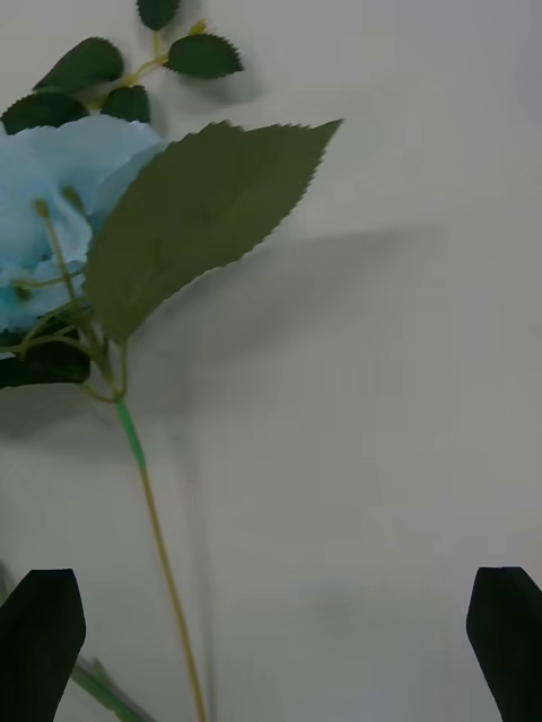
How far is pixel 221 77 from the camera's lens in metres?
0.209

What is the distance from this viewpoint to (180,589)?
209mm

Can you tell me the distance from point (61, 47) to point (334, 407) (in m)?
0.249

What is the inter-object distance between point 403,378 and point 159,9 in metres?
0.222

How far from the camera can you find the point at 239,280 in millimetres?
213

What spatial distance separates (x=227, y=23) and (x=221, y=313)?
5.87 inches

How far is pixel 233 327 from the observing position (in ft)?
0.696

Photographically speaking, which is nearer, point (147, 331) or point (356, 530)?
point (356, 530)

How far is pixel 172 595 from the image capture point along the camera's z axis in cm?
21.0

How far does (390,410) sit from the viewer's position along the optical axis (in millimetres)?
193

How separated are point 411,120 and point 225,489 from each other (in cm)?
19.0

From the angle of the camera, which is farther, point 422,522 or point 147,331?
point 147,331

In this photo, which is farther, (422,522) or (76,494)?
(76,494)

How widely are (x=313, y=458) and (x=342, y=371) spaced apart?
41 mm

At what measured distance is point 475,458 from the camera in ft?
0.605

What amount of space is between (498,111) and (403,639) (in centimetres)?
23.1

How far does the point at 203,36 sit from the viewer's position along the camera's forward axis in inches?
8.38

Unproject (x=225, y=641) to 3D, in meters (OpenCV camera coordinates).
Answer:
(-0.018, 0.129, 0.203)

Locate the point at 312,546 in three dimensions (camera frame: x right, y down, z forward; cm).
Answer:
(2.1, 8.2, 19.7)

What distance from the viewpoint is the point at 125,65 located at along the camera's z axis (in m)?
0.231

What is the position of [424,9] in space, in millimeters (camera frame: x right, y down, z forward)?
(73, -162, 201)
